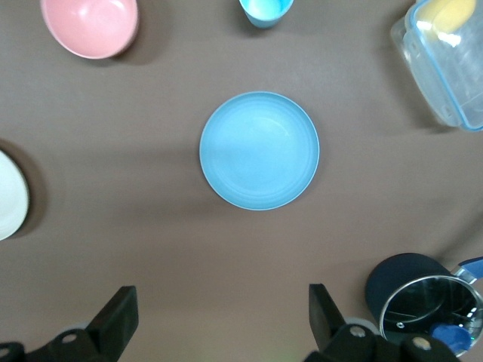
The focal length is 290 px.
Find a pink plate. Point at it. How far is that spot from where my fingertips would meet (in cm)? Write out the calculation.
Where the fingertips would meet: at (224, 288), depth ≈ 16.4 cm
Pink plate: at (96, 29), depth ≈ 46.2 cm
Forward = object depth - fingertip depth = 46.2 - 16.4 = 29.8 cm
Right of the fingertips ≈ -22.4 cm
Down from the fingertips ≈ -30.3 cm
Distance = √(forward² + right² + down²) = √(29.8² + (-22.4)² + (-30.3)²) = 48.0 cm
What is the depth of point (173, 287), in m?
0.57
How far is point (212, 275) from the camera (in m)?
0.57
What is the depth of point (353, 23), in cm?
45.2
